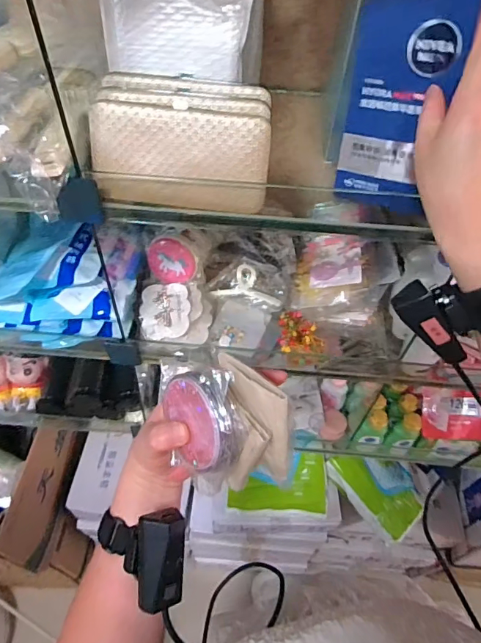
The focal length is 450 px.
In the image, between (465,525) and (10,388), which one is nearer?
(10,388)

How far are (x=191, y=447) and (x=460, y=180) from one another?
261 mm

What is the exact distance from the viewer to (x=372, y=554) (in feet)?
3.630

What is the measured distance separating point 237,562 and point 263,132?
3.665ft

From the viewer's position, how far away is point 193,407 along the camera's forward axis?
310 millimetres

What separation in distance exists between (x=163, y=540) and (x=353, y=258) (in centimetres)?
41.8

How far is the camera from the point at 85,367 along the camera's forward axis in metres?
0.789

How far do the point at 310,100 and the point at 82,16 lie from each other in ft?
0.931

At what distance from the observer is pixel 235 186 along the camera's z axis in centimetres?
38.6

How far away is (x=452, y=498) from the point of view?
1.055 metres

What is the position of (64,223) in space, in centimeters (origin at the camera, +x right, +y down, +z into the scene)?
(-25.7, -14.3, 65.0)

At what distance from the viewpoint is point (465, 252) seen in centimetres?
31.5

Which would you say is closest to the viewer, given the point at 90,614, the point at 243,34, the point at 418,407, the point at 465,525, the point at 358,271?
the point at 90,614

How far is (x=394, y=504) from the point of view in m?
0.934

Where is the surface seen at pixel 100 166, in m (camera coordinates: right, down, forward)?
(-0.123, -0.135, 0.389)

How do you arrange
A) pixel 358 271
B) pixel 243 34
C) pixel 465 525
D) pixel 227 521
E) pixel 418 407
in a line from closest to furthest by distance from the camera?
pixel 243 34, pixel 358 271, pixel 418 407, pixel 227 521, pixel 465 525

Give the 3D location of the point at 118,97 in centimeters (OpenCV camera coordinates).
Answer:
(-10.4, -19.0, 38.0)

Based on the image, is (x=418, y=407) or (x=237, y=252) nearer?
(x=237, y=252)

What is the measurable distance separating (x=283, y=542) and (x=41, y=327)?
0.784 meters

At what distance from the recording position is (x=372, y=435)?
0.776 metres

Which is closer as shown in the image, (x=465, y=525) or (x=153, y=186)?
(x=153, y=186)

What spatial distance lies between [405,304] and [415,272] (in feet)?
0.716

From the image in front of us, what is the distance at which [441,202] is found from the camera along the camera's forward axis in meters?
0.315
